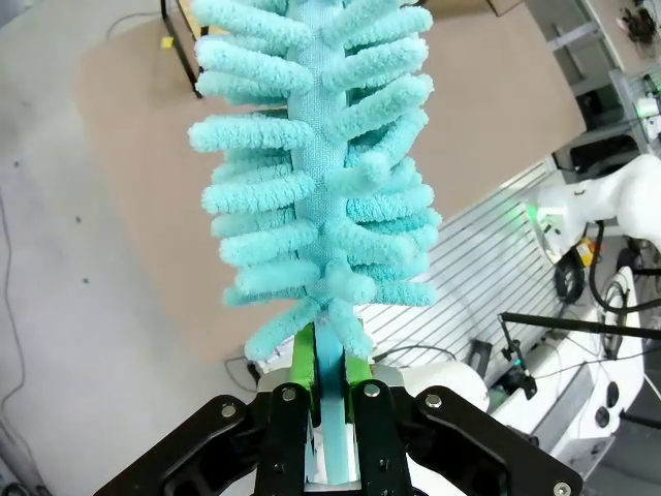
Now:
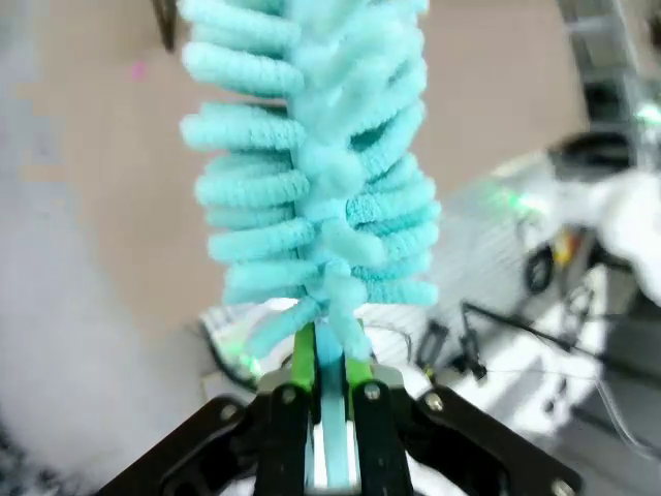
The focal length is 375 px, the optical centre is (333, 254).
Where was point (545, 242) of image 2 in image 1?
[570, 249]
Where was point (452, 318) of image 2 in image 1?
[494, 335]
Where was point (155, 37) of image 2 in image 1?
[183, 86]
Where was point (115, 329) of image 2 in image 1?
[157, 392]
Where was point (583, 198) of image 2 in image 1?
[596, 190]
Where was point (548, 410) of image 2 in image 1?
[604, 419]
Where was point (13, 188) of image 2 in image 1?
[47, 258]
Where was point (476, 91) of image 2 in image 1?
[477, 108]
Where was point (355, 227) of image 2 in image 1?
moved
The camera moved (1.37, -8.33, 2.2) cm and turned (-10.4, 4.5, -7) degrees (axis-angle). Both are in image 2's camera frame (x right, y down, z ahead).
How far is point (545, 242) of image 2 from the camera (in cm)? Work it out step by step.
Match in image 1: (570, 249)
Lens distortion: too large to triangulate
Depth by eye ≈ 103.8 cm
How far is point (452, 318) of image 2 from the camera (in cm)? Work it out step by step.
Match in image 1: (494, 335)
Lens distortion: too large to triangulate
Depth by eye ≈ 97.5 cm
